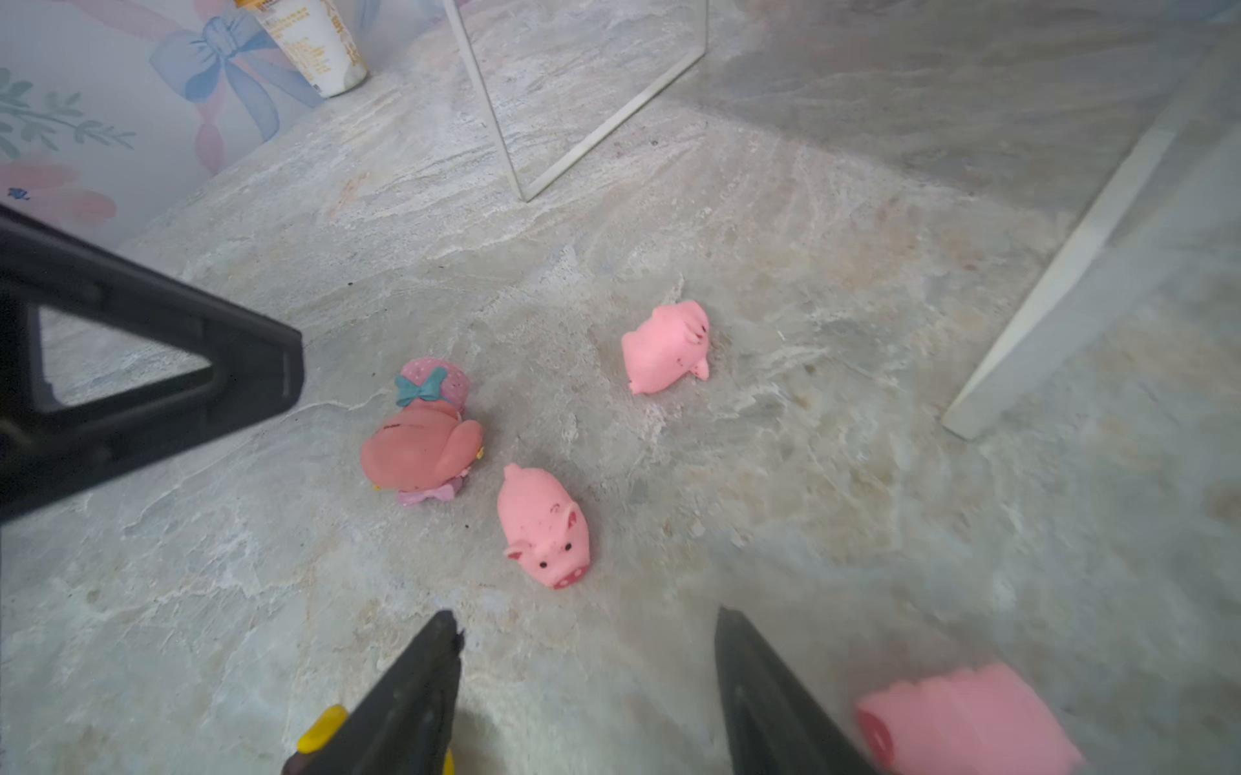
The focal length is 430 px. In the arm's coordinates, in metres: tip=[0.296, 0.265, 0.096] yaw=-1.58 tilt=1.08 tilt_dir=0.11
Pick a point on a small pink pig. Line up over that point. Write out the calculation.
Small pink pig: at (540, 515)
Spot straight below the gripper: (640, 666)
Gap right in the image ≈ -0.034 m
Gap up in the image ≈ 0.047 m
Image right, in the arm's axes = (cos(yaw), sin(yaw)) = (cos(-1.58), sin(-1.58)) = (-0.009, -1.000)
Image up, in the arm's axes = (-sin(yaw), cos(yaw)) = (1.000, -0.009)
Move = gap right × image right + gap up × image up = -0.034 × (-0.009, -1.000) + 0.047 × (1.000, -0.009) = (0.047, 0.034) m
Target = tip + move = (0.296, 0.265) + (0.047, 0.034) = (0.343, 0.299) m
Length of the move = √(0.047² + 0.034²) = 0.058 m
Lined up before moving (within 0.02 m)? 0.058 ≥ 0.02, so no
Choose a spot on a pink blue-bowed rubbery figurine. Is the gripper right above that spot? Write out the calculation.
Pink blue-bowed rubbery figurine: at (420, 453)
Spot straight below the gripper: (640, 666)
Gap right in the image ≈ -0.089 m
Gap up in the image ≈ 0.073 m
Image right, in the arm's axes = (cos(yaw), sin(yaw)) = (cos(-1.58), sin(-1.58)) = (-0.009, -1.000)
Image up, in the arm's axes = (-sin(yaw), cos(yaw)) = (1.000, -0.009)
Move = gap right × image right + gap up × image up = -0.089 × (-0.009, -1.000) + 0.073 × (1.000, -0.009) = (0.074, 0.088) m
Target = tip + move = (0.296, 0.265) + (0.074, 0.088) = (0.370, 0.353) m
Length of the move = √(0.074² + 0.088²) = 0.115 m
Lined up (within 0.02 m)? 0.115 ≥ 0.02, so no
